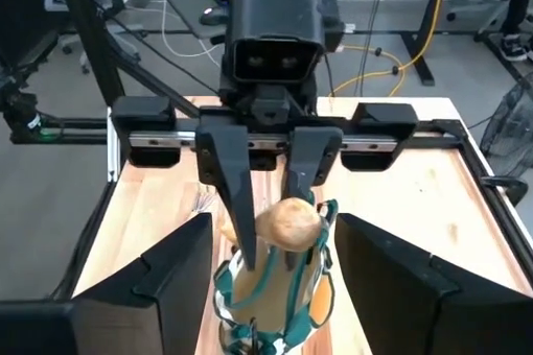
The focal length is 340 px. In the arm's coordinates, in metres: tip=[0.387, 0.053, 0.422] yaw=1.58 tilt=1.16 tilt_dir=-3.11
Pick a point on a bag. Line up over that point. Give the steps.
Bag: pixel (272, 299)
Spot straight below the gripper: (281, 225)
Offset right in the image ~ -0.004 m
Offset up in the image ~ 0.096 m, ignoring height (the point only appears below the landing spot because of the viewpoint)
Image right, in the arm's axes = (cos(yaw), sin(yaw)) = (cos(1.58), sin(1.58)) = (-0.009, 1.000)
Image up, in the arm's axes = (-sin(yaw), cos(yaw)) = (-1.000, -0.009)
Move = offset right * image right + offset up * image up = -0.004 * (-0.009, 1.000) + 0.096 * (-1.000, -0.009) = (-0.096, -0.005) m
Goal = tip + move = (0.387, 0.053) + (-0.096, -0.005) = (0.291, 0.048) m
Length of the move = sqrt((-0.096)**2 + (-0.005)**2) = 0.096 m
Lined up before the move (within 0.02 m)? 0.096 >= 0.02, so no
